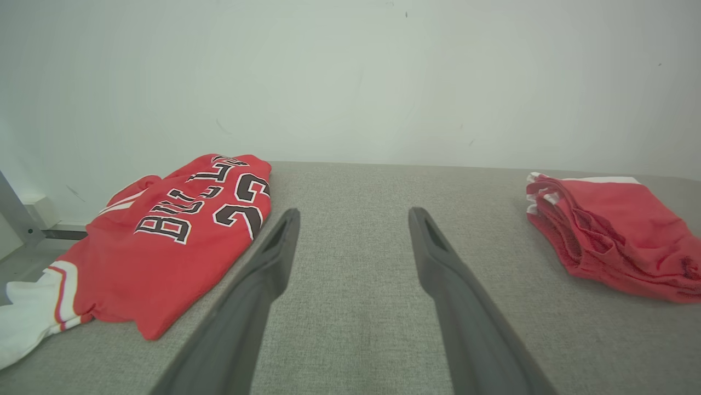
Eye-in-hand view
depth reading for point (171, 179): 0.319 m
estimated 3D distance, point (132, 55) to point (556, 207): 0.762 m
point (207, 113) to point (171, 179) dist: 0.318 m
camera range to point (63, 328): 0.188 m
